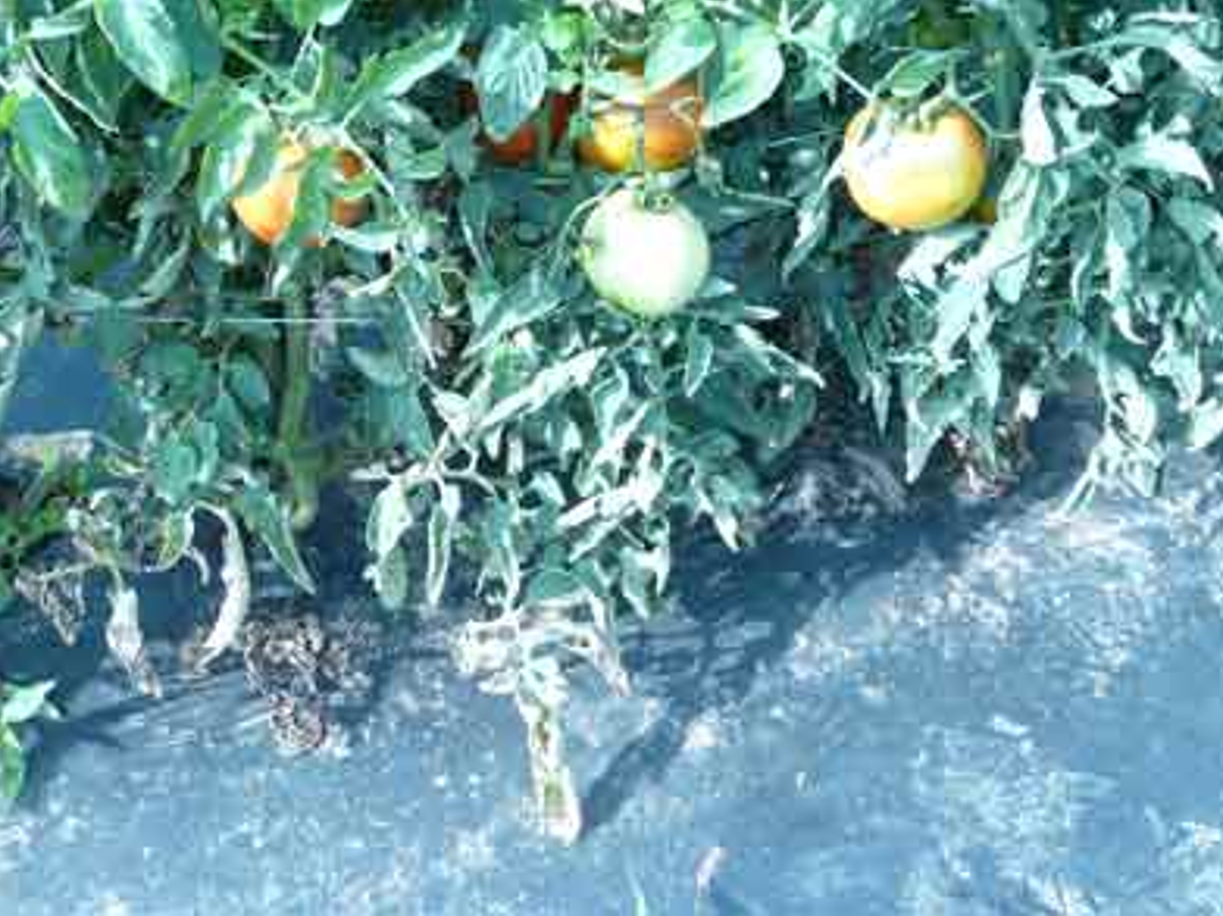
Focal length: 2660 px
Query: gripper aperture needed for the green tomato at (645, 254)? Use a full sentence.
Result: The real width of the green tomato at (645, 254) is roughly 7 centimeters.
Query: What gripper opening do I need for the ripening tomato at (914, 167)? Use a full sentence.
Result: A grasp on the ripening tomato at (914, 167) requires a jaw opening of about 7 centimeters.
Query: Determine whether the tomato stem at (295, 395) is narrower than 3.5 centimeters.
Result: yes
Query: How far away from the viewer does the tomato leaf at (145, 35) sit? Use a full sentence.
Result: The depth of the tomato leaf at (145, 35) is 126 centimeters.
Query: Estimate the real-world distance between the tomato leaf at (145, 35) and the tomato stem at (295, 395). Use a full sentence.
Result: Between the tomato leaf at (145, 35) and the tomato stem at (295, 395), the distance is 39 centimeters.
